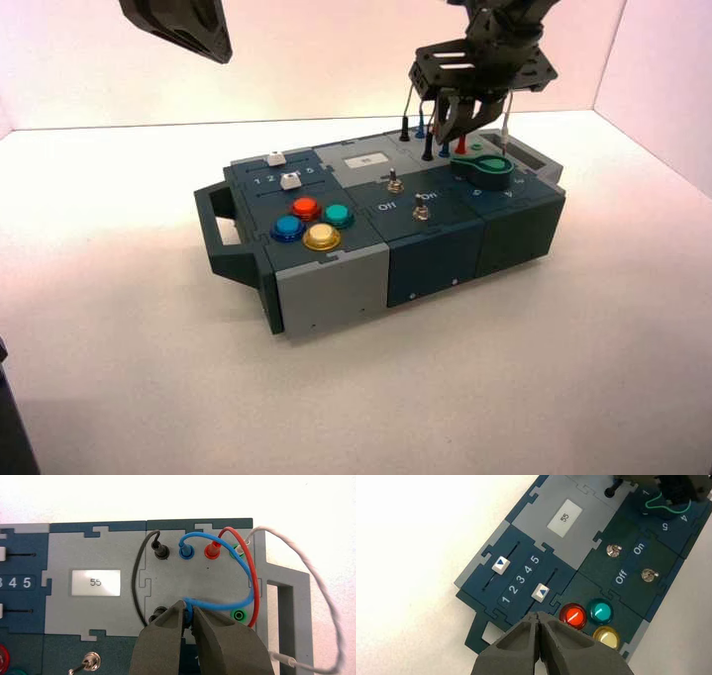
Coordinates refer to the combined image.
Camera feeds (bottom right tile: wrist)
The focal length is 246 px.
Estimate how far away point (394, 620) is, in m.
0.351
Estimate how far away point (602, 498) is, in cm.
32.3
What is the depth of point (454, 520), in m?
0.386
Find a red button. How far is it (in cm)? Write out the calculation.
Pixel: (574, 616)
Endpoints: (562, 608), (586, 621)
Span in pixels = sqrt((586 - 562)^2 + (621 - 608)^2) = 27 px
True span ≈ 3.3 cm
Depth = focal length * true span / span in pixels = 246 * 3.3 / 27 = 30.1 cm
